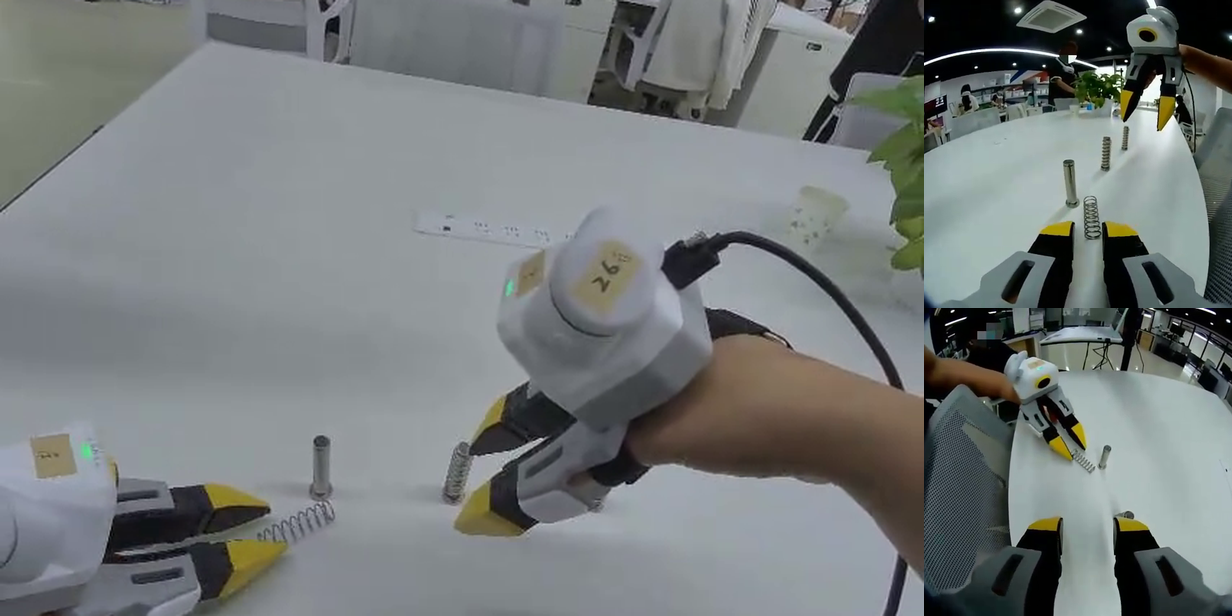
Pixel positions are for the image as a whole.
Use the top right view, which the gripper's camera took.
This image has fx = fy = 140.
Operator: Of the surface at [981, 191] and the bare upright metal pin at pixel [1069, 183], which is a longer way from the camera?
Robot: The surface at [981, 191] is more distant.
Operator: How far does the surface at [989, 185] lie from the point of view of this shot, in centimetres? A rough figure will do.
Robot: 20 cm.
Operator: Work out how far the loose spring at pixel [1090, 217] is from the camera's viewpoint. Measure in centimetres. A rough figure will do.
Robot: That's 14 cm.
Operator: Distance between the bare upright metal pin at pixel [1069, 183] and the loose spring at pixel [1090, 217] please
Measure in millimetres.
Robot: I get 45 mm.
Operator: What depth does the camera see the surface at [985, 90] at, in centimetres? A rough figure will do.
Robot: Its depth is about 350 cm.
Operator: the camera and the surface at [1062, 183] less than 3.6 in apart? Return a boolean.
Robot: false
